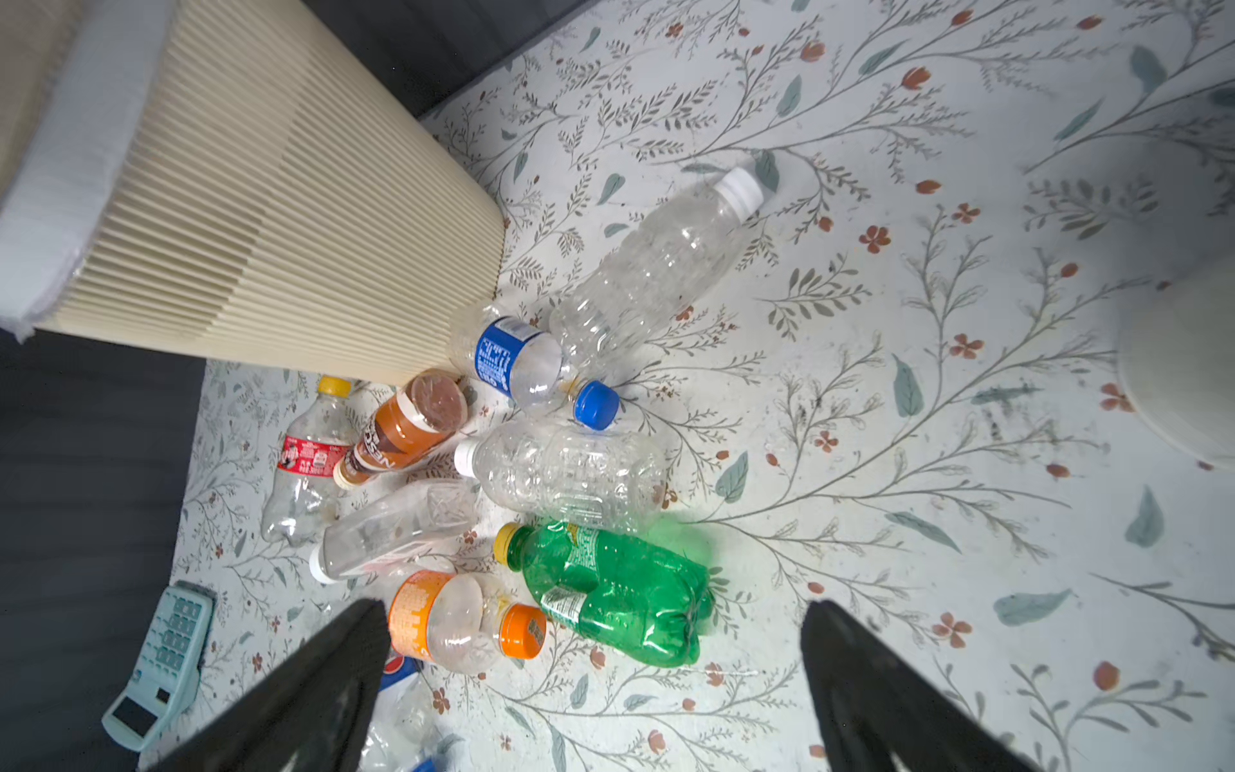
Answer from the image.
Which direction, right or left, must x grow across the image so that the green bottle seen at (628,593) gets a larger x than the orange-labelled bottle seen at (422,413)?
right
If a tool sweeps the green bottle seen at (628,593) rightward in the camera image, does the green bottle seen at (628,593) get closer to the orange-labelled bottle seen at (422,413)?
no
